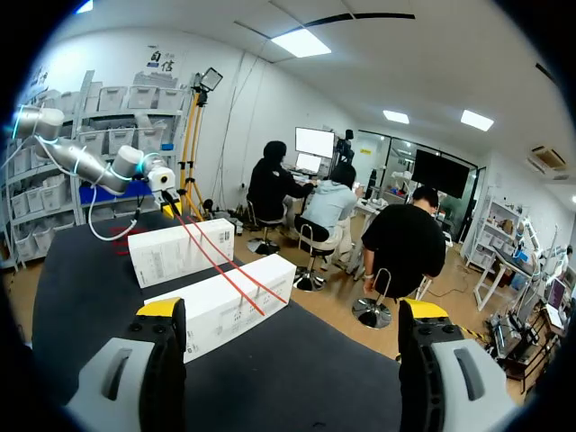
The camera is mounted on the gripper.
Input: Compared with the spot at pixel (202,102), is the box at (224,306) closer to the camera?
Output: Yes
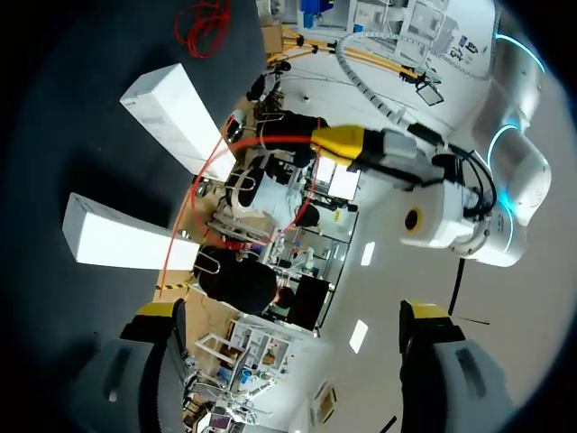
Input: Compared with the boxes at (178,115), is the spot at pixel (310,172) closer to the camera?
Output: No
